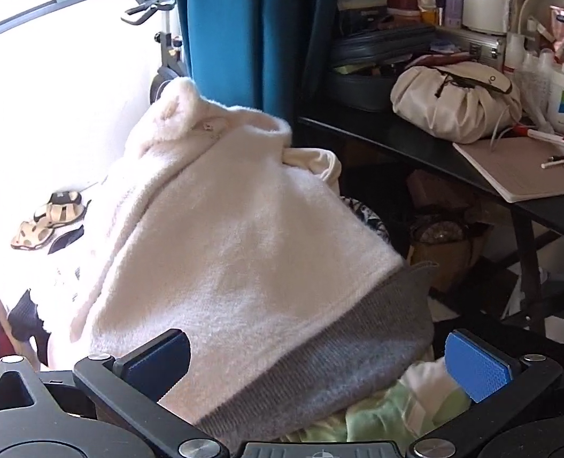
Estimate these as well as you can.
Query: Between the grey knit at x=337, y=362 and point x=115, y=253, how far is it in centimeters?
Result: 27.6
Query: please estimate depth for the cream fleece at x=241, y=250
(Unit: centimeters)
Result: 44.0
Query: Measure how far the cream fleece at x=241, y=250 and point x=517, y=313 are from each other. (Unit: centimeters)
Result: 55.0
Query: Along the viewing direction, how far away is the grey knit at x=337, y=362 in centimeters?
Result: 38.8
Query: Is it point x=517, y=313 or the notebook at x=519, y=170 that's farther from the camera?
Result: point x=517, y=313
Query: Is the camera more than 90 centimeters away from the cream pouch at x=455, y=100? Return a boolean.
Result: False
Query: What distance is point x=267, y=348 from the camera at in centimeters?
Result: 38.3
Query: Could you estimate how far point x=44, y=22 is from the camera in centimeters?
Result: 152.1
